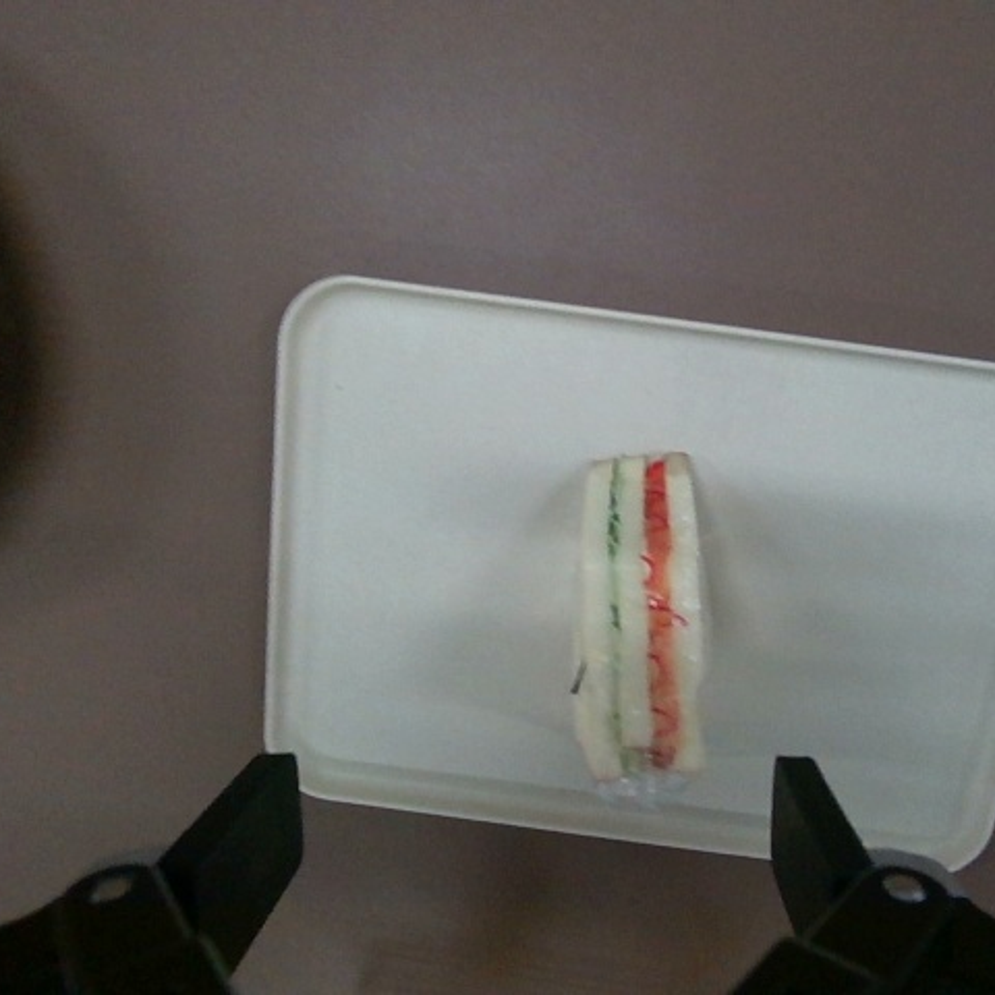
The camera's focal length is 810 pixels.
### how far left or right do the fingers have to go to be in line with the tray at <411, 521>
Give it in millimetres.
80mm left

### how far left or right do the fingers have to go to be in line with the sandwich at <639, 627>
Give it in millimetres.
28mm right

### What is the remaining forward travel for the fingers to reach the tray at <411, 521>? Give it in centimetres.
23.6cm

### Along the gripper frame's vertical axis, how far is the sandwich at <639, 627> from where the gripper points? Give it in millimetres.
24mm down

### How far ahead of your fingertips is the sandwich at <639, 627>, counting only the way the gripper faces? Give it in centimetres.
16.4cm

